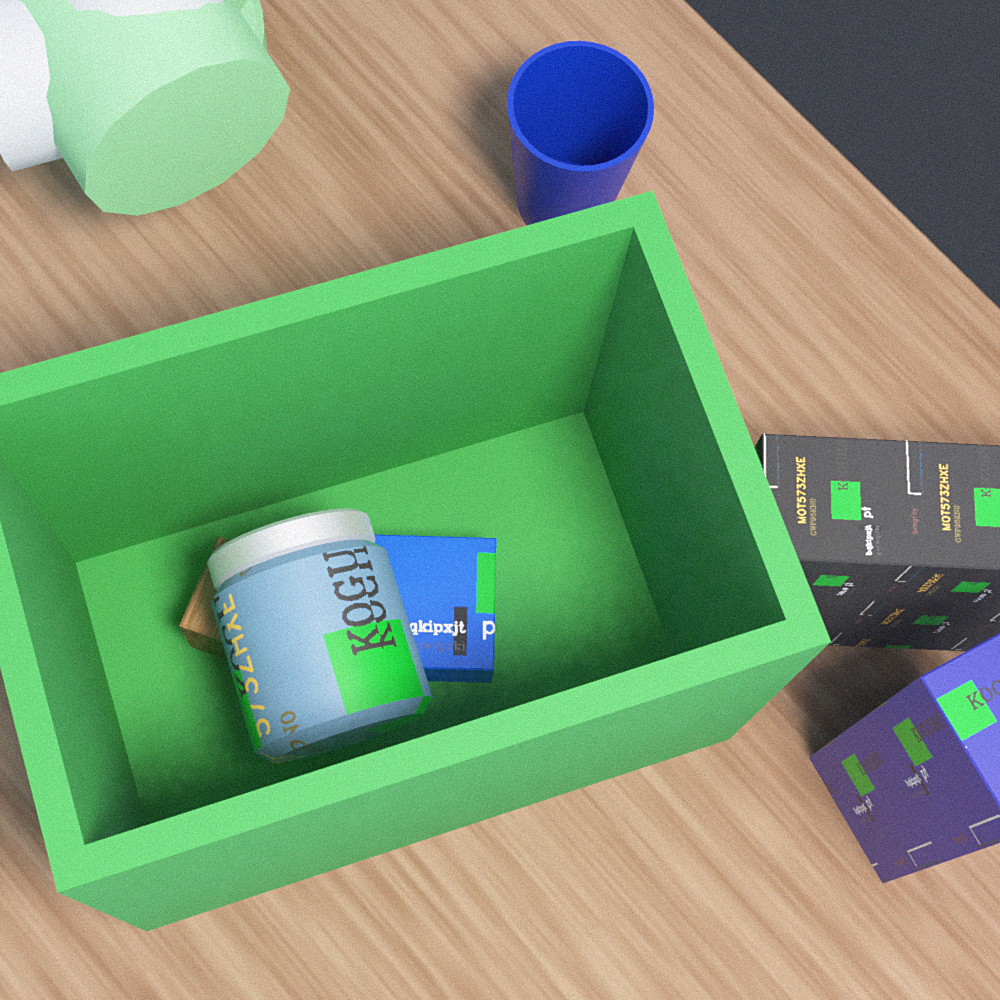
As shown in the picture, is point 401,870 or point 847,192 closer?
point 401,870

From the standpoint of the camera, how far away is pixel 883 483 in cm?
74.9

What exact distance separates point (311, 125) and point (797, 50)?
1.896ft

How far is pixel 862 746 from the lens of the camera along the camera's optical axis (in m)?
0.782

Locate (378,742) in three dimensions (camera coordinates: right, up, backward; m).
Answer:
(-0.060, -0.120, -0.857)

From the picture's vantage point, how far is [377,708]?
741 mm

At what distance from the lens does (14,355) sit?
912mm

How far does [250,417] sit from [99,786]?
17.3 cm

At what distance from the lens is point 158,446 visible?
0.766 meters

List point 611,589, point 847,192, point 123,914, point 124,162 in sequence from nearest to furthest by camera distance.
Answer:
point 123,914, point 124,162, point 611,589, point 847,192

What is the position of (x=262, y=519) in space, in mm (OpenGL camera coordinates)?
(-122, -10, -889)

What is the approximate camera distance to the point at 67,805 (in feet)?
2.059

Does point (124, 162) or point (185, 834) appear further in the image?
point (124, 162)

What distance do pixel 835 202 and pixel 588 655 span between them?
29.6cm

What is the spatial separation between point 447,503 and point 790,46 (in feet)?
2.230

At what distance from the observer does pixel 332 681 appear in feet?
2.424

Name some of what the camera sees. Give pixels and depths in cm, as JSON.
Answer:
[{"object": "cup", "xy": [575, 126], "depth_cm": 92.9}]

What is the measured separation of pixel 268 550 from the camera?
0.754 metres
